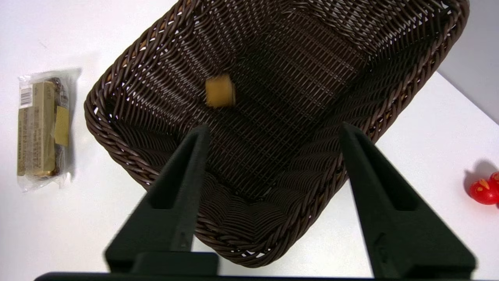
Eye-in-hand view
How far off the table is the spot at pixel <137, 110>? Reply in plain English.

The spot at pixel <137, 110> is 0.056 m above the table.

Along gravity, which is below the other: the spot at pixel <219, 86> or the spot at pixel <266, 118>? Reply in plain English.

The one that's lower is the spot at pixel <266, 118>.

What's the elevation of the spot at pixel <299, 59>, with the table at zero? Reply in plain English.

Relative to the table, the height of the spot at pixel <299, 59> is 0.000 m.

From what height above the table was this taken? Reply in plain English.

The lens's height over the table is 0.310 m.

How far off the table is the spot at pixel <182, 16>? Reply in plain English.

Measured up from the table, the spot at pixel <182, 16> is at 0.088 m.

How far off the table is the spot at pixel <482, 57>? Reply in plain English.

The spot at pixel <482, 57> is 0.044 m above the table.

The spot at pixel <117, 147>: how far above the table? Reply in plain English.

Relative to the table, the height of the spot at pixel <117, 147> is 0.097 m.

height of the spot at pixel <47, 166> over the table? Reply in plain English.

The spot at pixel <47, 166> is 0.018 m above the table.

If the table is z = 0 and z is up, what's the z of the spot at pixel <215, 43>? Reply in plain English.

The spot at pixel <215, 43> is 0.036 m above the table.

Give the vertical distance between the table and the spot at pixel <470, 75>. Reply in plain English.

The spot at pixel <470, 75> is 0.024 m above the table.

